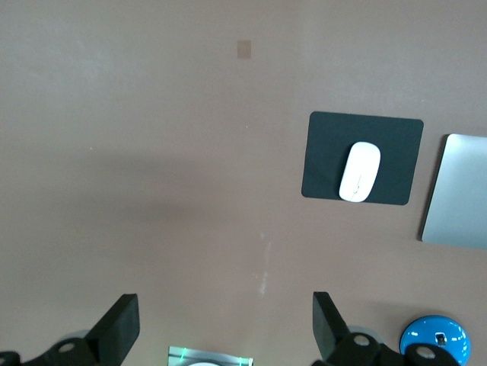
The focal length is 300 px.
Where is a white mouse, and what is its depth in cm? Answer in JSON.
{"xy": [364, 156], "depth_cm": 53.0}
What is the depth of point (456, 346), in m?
0.603
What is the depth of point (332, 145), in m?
0.547
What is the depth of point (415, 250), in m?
0.583
